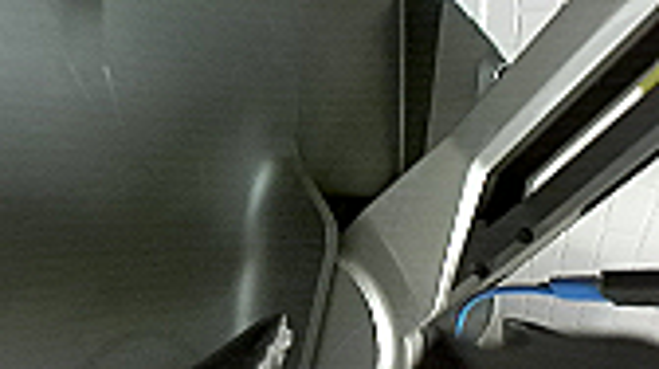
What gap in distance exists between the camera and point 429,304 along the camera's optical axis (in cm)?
20.5

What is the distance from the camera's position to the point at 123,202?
175 mm

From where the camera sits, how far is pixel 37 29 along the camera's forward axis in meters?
0.144

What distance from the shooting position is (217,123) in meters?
0.206

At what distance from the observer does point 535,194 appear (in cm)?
19.1

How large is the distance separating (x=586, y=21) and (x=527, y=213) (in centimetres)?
9.7

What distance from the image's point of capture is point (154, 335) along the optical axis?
194mm

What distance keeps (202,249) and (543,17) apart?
86.5 cm

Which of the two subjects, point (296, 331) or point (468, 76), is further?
point (468, 76)

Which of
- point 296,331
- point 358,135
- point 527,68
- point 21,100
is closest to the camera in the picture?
point 21,100

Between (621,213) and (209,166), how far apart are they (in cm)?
105.9

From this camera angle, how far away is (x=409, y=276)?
21.1 cm

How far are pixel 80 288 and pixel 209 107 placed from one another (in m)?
0.112

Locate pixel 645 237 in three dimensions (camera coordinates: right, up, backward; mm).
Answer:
(800, -107, -871)

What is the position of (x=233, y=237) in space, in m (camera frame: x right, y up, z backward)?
(-0.057, -0.027, -0.221)

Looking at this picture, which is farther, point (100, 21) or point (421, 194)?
point (421, 194)

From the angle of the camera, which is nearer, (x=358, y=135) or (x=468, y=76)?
(x=358, y=135)

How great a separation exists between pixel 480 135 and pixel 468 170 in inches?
0.83

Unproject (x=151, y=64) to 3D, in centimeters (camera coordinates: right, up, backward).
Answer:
(-8.7, 6.5, -17.7)

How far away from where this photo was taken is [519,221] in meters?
0.193

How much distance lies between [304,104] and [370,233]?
0.131 m

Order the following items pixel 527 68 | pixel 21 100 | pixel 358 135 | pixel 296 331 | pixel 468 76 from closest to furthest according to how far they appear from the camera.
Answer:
pixel 21 100 < pixel 527 68 < pixel 296 331 < pixel 358 135 < pixel 468 76

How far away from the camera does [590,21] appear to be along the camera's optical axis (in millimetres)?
164
